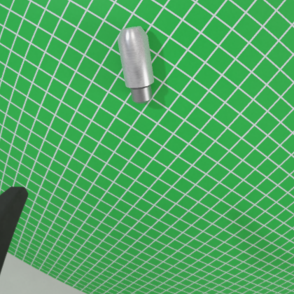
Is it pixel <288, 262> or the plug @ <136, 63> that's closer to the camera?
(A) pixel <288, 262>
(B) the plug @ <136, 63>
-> (B) the plug @ <136, 63>
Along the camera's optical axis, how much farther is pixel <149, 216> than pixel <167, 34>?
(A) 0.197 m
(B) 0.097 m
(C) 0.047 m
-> (B) 0.097 m
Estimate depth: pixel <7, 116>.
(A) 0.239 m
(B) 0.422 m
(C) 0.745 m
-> (A) 0.239 m
